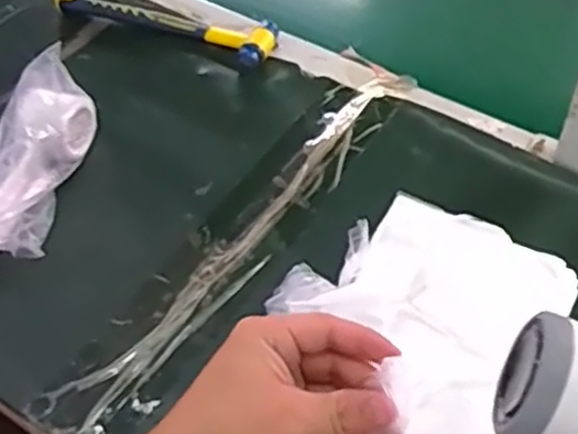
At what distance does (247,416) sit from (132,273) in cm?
26.2

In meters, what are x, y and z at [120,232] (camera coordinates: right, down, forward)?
(-0.137, 0.013, 0.628)

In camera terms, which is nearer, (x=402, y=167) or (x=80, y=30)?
(x=402, y=167)

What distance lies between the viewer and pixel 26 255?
617mm

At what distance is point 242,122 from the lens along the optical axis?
2.308ft

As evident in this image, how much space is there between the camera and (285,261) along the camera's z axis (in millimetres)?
589

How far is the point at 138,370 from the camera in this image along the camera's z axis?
548 millimetres

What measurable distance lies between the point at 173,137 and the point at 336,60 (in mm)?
183

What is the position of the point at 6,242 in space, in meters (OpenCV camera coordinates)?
(-0.219, 0.019, 0.603)

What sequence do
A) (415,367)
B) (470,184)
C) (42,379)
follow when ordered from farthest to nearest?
(470,184) → (42,379) → (415,367)

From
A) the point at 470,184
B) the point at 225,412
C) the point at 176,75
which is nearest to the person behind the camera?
the point at 225,412

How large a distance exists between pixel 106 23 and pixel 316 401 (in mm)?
551

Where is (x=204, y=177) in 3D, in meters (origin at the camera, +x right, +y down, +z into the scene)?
(-0.073, -0.034, 0.661)

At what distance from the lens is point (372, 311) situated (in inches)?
19.08

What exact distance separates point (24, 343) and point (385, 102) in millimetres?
367

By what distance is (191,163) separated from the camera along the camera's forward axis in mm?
671

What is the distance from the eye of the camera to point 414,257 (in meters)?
0.523

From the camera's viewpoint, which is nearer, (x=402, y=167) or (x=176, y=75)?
(x=402, y=167)

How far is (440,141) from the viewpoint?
0.651 m

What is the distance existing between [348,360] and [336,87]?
37.8 cm

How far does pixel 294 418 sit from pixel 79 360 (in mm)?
242

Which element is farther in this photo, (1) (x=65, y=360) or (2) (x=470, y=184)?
(2) (x=470, y=184)

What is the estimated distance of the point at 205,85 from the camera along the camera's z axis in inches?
28.83
